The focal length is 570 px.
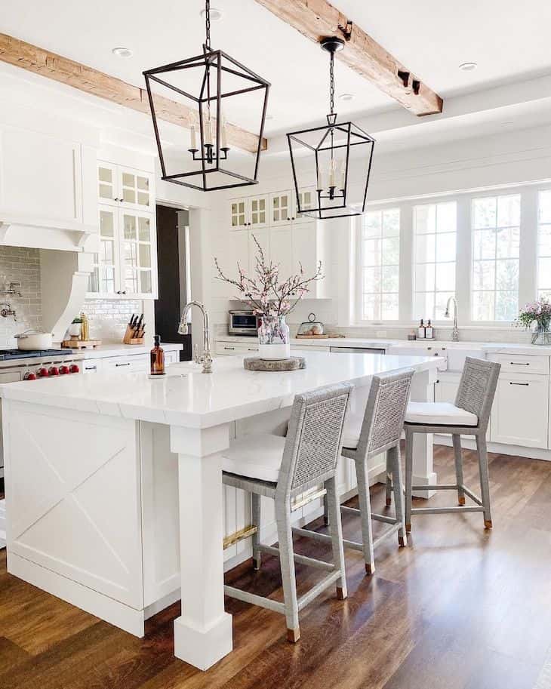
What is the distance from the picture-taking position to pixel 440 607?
2379 mm

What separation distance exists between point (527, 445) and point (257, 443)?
10.3ft

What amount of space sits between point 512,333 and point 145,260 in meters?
3.56

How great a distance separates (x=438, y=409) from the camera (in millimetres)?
3293

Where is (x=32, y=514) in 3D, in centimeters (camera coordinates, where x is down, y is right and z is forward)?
(78, -111, 260)

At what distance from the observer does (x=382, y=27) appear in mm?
3447

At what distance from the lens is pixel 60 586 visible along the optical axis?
97.3 inches

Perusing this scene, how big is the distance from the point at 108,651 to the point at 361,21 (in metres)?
3.49

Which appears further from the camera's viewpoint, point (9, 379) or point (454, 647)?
point (9, 379)

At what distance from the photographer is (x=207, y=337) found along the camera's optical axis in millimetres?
3105

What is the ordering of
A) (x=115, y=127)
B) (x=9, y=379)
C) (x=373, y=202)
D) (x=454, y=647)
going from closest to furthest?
(x=454, y=647) → (x=9, y=379) → (x=115, y=127) → (x=373, y=202)

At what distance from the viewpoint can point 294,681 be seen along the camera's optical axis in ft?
6.30

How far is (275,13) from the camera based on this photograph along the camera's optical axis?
2910 mm

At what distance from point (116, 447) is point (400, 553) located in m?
1.59

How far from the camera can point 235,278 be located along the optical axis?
6871mm

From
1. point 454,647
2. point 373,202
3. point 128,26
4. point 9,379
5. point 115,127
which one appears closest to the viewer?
point 454,647

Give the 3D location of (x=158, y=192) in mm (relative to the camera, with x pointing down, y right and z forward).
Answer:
(-1623, -1241, 6059)

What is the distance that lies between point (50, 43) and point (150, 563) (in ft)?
10.6

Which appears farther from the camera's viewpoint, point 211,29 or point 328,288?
point 328,288

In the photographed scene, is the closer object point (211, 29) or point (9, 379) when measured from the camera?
point (211, 29)

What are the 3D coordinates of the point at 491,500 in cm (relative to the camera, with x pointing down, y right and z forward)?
(101, 140, 369)

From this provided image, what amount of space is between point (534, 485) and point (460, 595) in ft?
6.01

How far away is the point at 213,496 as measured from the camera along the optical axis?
204 cm
